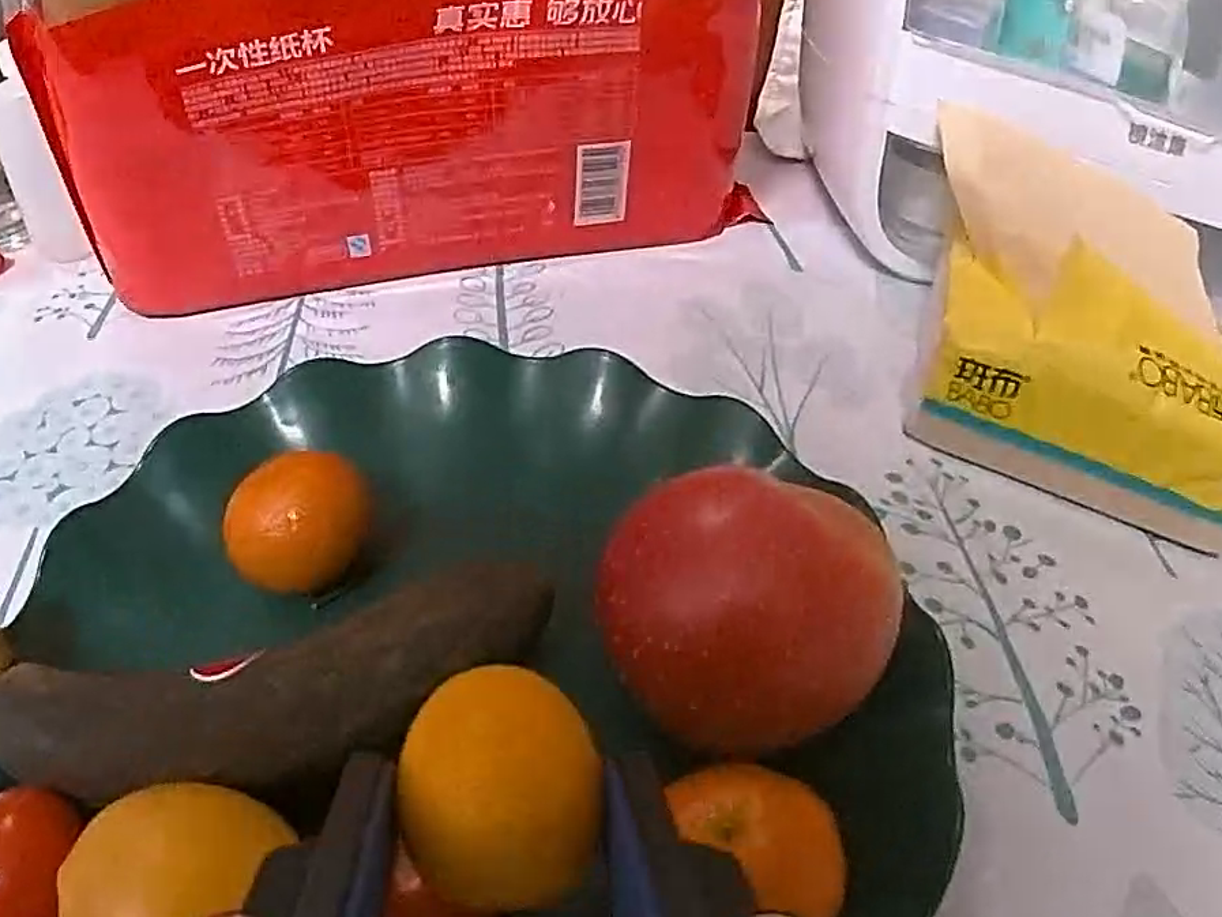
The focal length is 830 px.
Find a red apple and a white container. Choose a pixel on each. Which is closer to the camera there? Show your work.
Red apple: pixel (748, 597), depth ≈ 15.2 cm
White container: pixel (21, 142), depth ≈ 33.3 cm
Compare the depths: 15.2 < 33.3
Closer to the camera: red apple
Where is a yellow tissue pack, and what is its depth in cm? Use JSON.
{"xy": [1081, 369], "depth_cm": 21.2}
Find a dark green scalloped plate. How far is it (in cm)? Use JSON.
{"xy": [482, 450], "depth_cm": 25.3}
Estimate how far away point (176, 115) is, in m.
0.251
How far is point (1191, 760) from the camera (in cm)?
17.7
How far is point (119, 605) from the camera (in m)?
0.216
